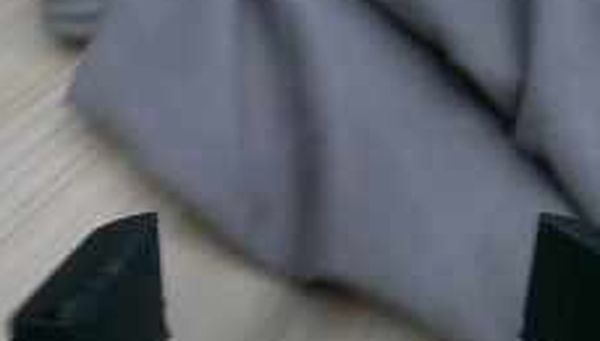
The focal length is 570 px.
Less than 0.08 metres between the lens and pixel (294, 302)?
No
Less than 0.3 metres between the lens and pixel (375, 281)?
Yes
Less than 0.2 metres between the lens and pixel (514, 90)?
Yes
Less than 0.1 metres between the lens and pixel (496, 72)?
No
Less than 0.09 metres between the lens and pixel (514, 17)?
No
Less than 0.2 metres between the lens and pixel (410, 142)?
Yes
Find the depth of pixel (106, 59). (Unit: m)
0.154
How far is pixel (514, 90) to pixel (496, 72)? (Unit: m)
0.007
